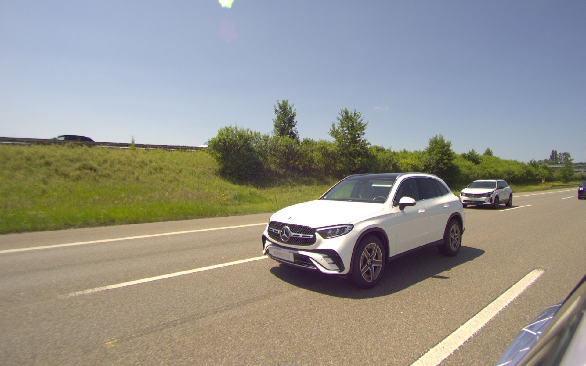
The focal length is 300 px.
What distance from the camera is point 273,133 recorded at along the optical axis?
31145mm

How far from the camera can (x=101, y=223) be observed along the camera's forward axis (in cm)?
1041

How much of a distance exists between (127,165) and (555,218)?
2315 cm

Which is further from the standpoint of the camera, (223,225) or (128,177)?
(128,177)

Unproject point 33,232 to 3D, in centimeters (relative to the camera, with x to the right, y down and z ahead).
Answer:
(-732, 146, 866)

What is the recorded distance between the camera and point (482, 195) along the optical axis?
1678cm

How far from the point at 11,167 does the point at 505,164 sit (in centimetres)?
8728

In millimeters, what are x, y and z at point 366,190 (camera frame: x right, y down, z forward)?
(1749, 232, 6818)

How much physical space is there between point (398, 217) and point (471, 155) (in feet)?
223

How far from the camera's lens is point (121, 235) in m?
8.29

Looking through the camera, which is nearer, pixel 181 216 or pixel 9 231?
pixel 9 231

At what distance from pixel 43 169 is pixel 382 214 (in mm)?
19430

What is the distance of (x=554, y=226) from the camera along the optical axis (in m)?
9.77

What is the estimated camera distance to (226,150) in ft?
80.5

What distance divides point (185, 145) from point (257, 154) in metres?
7.18

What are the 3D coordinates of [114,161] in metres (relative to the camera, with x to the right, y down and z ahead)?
(-11.39, -1.14, 19.83)

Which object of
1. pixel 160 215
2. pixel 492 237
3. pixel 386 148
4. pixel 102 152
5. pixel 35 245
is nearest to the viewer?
pixel 35 245

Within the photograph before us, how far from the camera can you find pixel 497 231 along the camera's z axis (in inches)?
347

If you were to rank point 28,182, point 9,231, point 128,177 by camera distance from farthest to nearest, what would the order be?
point 128,177, point 28,182, point 9,231

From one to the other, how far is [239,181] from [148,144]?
8.45 meters

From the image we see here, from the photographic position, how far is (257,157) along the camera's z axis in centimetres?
2630

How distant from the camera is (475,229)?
9303mm

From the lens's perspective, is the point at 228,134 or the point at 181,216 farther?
the point at 228,134
